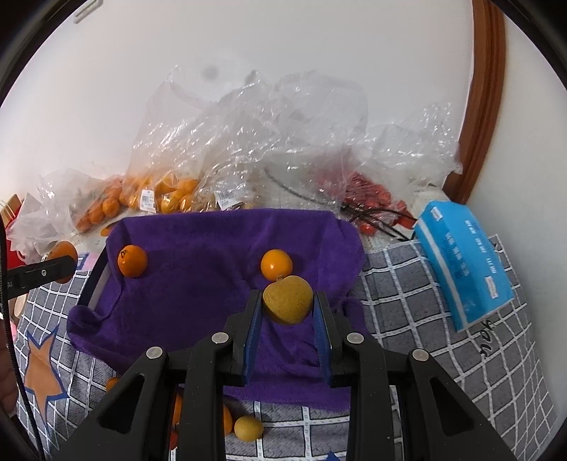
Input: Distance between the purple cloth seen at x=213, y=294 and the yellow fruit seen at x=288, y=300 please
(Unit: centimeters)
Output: ~14.7 centimeters
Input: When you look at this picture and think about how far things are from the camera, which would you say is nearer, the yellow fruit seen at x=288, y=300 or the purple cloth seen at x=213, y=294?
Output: the yellow fruit
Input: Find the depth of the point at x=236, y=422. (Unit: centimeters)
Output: ~12.9 centimeters
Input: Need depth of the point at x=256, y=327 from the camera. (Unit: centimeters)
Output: ~9.0 centimeters
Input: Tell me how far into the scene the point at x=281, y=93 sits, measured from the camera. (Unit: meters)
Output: ~0.224 meters
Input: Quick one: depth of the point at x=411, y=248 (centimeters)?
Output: ~24.8 centimeters
